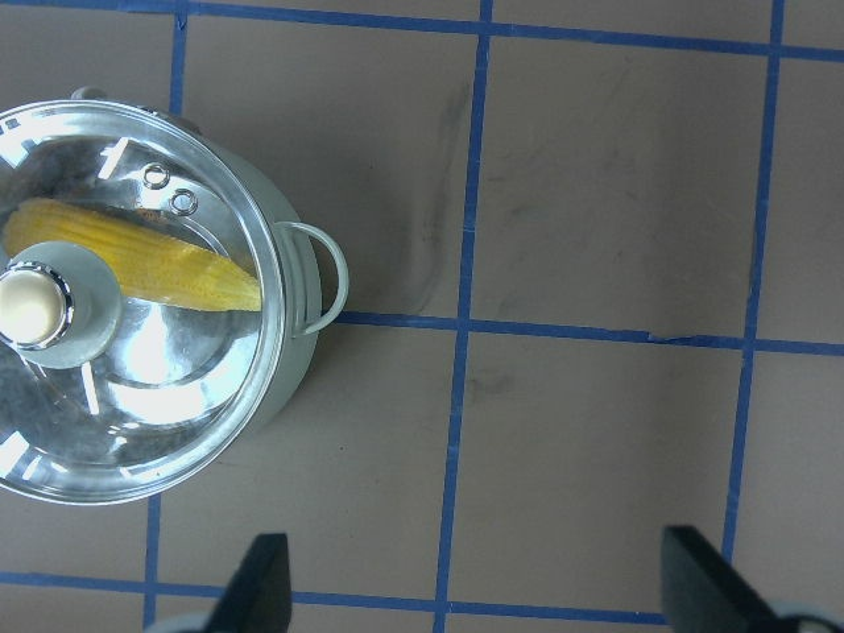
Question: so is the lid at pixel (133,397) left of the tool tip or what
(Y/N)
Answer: Y

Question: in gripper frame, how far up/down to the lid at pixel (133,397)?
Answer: down: 0.024 meters

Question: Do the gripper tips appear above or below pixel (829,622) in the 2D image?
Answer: above

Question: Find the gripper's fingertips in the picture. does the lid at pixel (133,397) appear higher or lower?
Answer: higher

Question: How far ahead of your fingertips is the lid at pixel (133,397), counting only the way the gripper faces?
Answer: 0.272 meters

